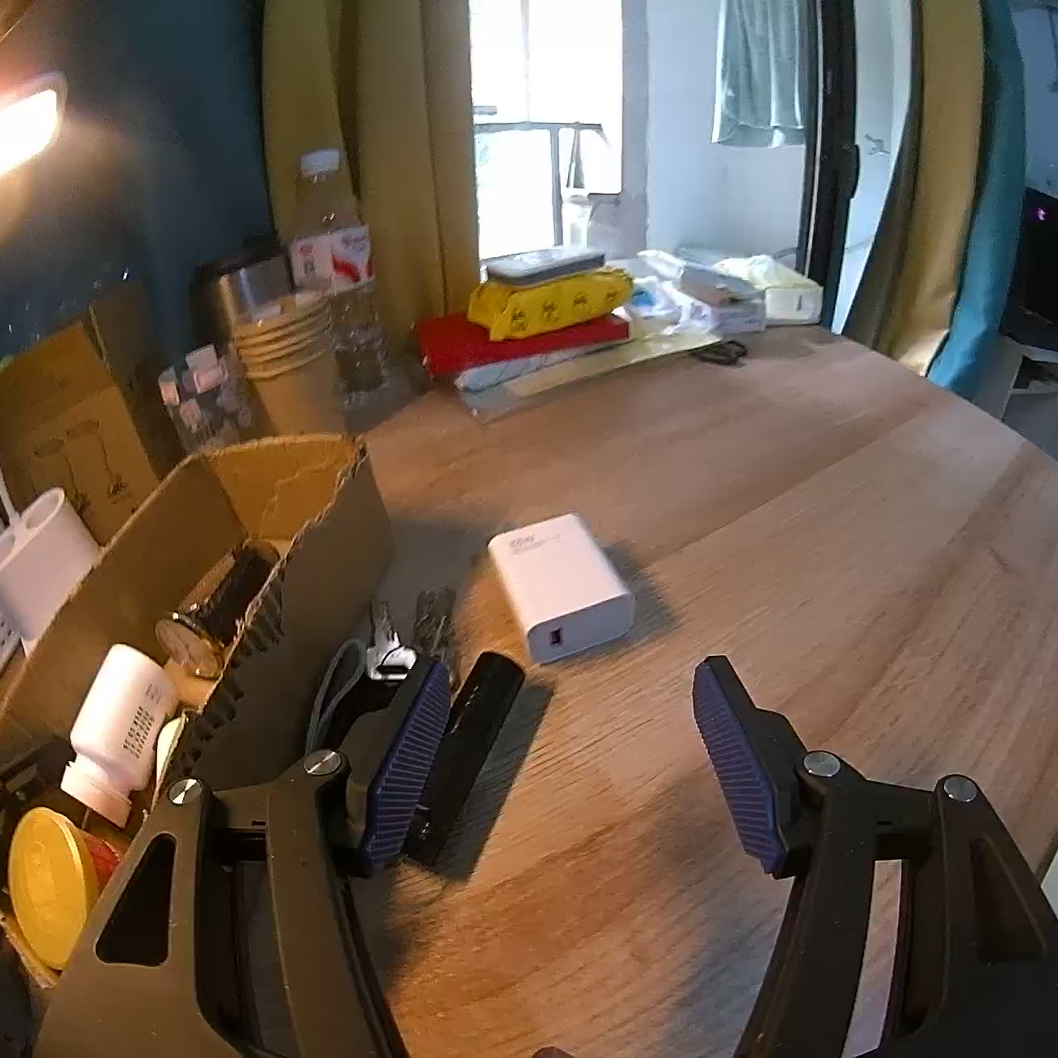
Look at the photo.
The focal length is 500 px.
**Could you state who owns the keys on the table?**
The photo does not show who owns the keys.

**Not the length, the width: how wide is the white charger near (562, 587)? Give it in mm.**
46

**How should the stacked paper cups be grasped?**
Gently, without crushing them.

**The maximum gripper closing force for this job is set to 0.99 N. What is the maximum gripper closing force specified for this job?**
0.99 N

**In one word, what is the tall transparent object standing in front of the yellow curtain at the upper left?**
Bottle

